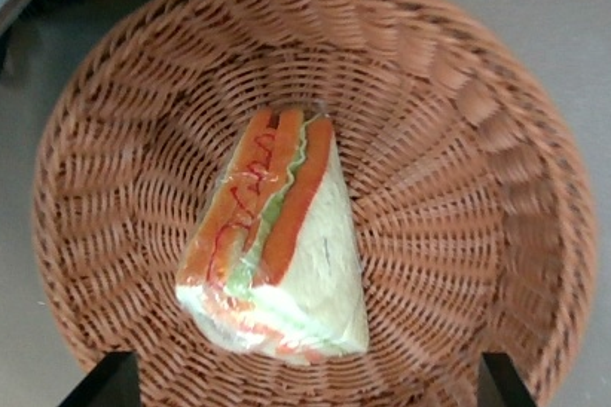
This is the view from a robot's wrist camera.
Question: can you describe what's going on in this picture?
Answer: a round brown woven basket sits on a grey surface, seen from above. inside it is a wedge-shaped sandwich, maybe a toy one, in clear plastic wrap with orange, green and red filling showing. two dark gripper fingers poke in at the bottom edge.

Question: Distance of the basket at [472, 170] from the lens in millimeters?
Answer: I'd estimate 314 mm.

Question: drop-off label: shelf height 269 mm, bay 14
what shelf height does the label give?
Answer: the label gives a shelf height of 269 mm.

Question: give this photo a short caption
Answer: wrapped sandwich in a wicker basket

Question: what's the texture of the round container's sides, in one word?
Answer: woven

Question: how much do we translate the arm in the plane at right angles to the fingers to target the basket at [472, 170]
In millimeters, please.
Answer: The move is 76 mm to the right and 31 mm up.

